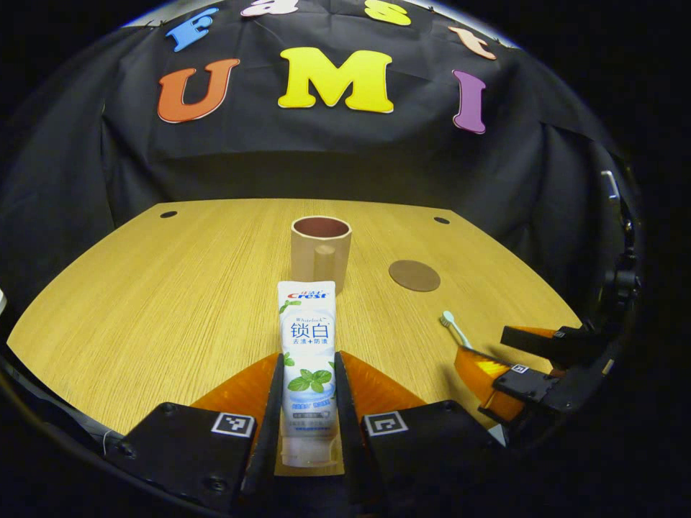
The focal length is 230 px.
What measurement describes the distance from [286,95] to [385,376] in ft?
2.507

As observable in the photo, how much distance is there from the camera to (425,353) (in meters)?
0.232

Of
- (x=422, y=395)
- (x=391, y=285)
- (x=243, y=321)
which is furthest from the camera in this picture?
(x=391, y=285)

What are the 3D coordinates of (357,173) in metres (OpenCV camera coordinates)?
(0.044, -0.300, 0.673)

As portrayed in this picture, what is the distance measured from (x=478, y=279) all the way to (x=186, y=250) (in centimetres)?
54.8

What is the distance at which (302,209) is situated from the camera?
1.959ft

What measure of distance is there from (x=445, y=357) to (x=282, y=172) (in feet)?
2.174

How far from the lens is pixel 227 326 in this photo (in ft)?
0.740

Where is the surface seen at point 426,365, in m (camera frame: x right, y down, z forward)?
(0.093, 0.130, 0.217)

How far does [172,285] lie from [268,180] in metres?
0.493

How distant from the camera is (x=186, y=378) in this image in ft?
0.502

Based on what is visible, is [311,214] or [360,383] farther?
[311,214]

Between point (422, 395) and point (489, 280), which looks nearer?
point (422, 395)

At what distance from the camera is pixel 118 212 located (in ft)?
1.660

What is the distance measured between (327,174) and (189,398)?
690 mm

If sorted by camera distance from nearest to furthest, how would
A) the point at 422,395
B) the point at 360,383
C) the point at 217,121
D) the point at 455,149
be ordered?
the point at 360,383, the point at 422,395, the point at 217,121, the point at 455,149

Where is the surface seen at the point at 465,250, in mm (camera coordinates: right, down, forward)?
(278, -22, 480)

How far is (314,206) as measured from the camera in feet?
2.042

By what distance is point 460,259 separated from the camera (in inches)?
17.32

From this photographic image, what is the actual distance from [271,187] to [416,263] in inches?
19.92

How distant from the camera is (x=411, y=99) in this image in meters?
0.549

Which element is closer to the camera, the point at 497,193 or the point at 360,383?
the point at 360,383

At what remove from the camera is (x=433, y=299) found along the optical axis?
1.050 feet
